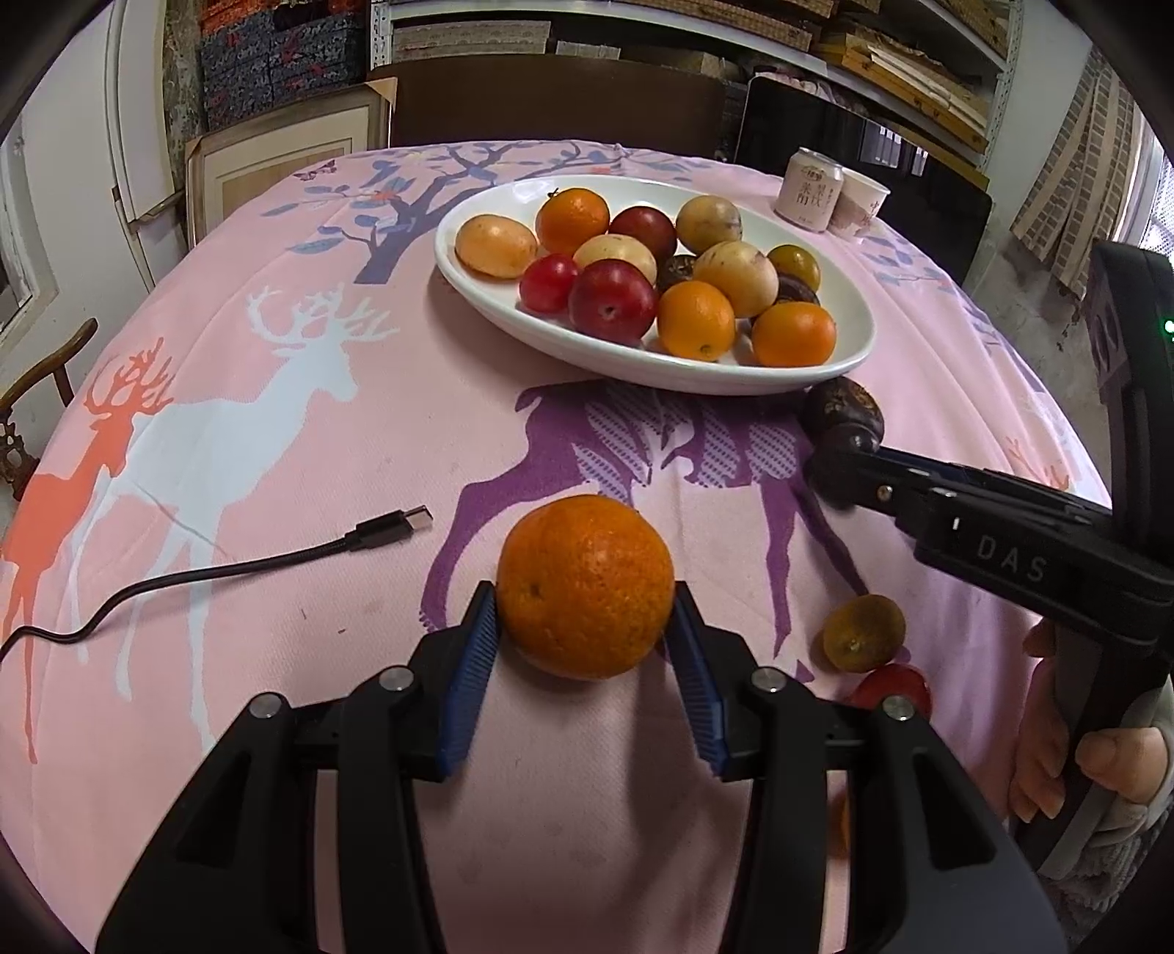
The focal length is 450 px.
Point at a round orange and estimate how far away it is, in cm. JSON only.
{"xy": [585, 571], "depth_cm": 9.3}
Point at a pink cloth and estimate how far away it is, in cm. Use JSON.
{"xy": [307, 409], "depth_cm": 16.7}
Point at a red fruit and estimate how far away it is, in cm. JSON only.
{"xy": [613, 299], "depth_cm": 17.2}
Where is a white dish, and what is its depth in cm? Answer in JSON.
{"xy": [519, 200], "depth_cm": 26.4}
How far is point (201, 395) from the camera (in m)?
0.159
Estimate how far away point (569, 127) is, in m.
0.854
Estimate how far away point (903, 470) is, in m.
0.118
